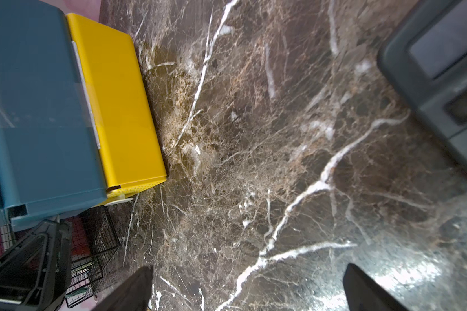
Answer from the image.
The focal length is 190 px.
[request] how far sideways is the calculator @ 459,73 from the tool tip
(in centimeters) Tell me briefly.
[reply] 9.2 cm right, more or less.
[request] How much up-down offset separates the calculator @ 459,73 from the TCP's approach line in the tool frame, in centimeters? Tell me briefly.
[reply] Estimate: 8.6 cm up.
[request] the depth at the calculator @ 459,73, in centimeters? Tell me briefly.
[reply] About 8.1 cm.
